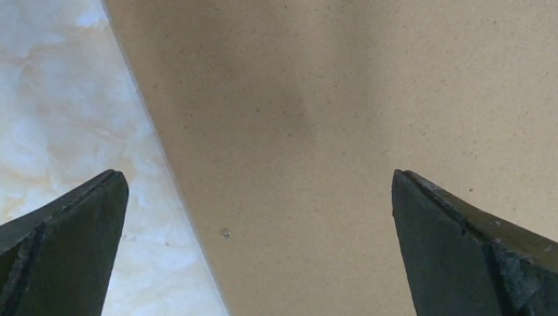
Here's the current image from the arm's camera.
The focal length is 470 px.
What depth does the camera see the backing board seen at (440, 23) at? approx. 7.1 inches
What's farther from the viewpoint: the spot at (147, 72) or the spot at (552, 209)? the spot at (552, 209)
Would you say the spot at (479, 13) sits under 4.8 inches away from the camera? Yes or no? no
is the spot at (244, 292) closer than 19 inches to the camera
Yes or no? yes
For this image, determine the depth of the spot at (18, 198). approx. 8.2 inches
